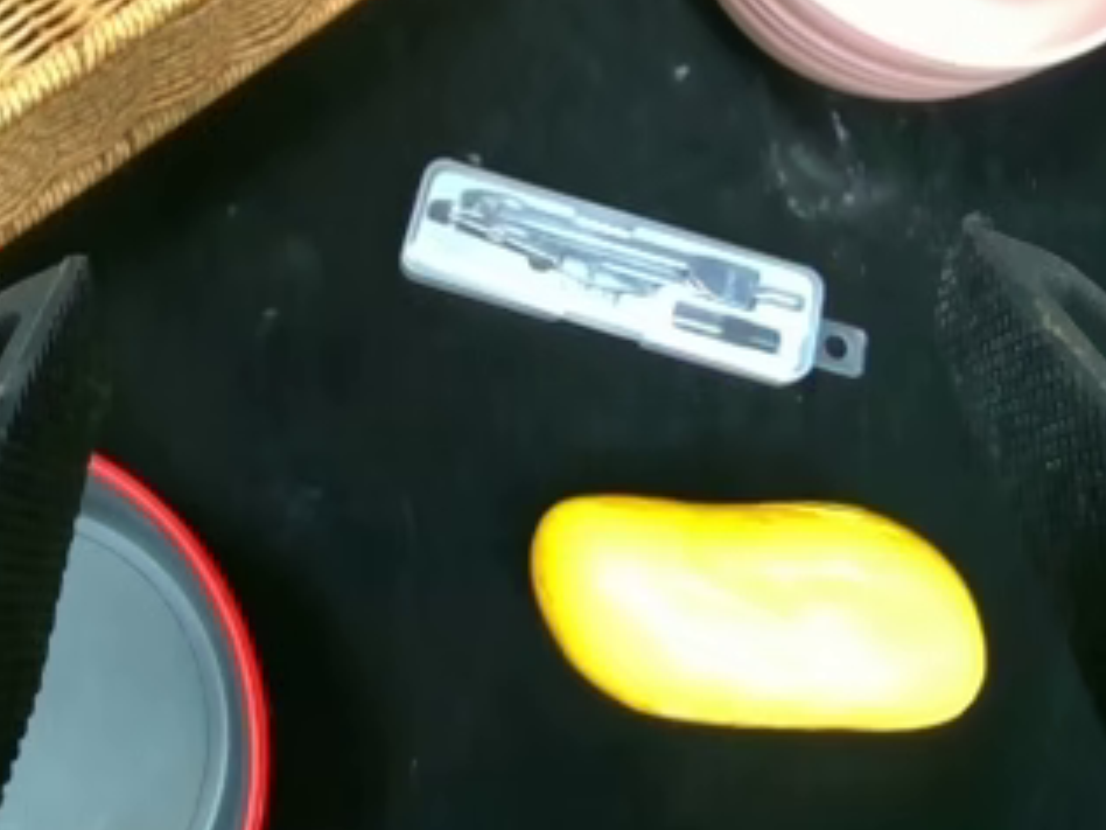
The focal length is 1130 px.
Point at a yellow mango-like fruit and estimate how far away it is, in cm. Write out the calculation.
Location: (775, 618)
Edges: (545, 607), (979, 623)
Size in the image = √((979 − 545)² + (623 − 607)²) = 434 px
Real size ≈ 11.1 cm
Distance from the camera = focal length × real size ÷ size in the image = 1130 × 11.1 ÷ 434 = 28.9 cm
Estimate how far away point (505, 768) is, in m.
0.300
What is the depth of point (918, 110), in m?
0.378
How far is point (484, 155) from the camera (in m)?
0.350
